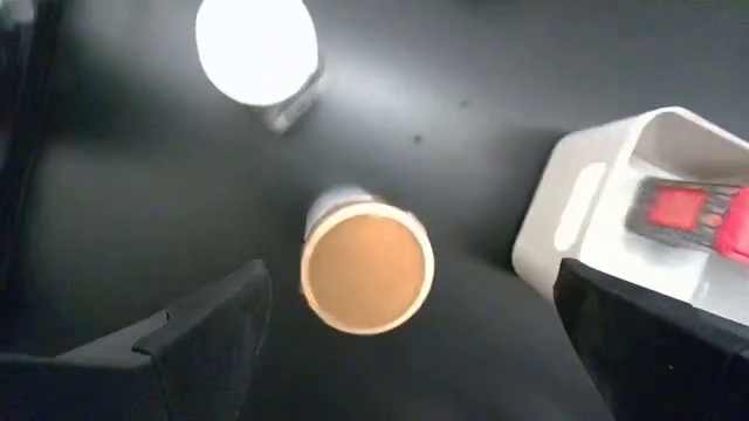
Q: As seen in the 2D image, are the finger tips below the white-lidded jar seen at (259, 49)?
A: Yes.
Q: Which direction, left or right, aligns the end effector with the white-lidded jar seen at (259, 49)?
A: Left.
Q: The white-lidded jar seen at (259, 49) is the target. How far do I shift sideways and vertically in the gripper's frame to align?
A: Left 5.8 cm / up 6.6 cm.
